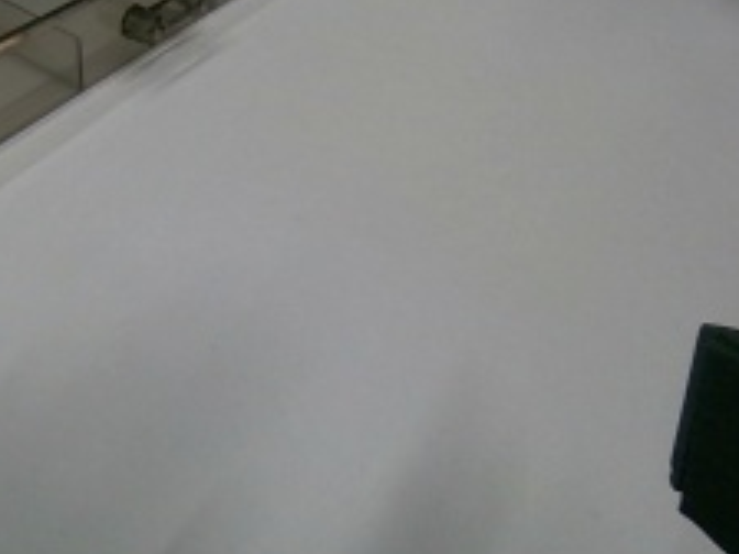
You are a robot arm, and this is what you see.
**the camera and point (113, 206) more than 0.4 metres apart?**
no

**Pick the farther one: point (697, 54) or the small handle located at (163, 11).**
point (697, 54)

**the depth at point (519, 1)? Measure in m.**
0.318 metres

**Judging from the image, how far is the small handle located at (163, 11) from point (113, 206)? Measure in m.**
0.080 metres

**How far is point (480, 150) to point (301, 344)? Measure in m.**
0.103 metres

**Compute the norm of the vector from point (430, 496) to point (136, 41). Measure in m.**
0.171 metres

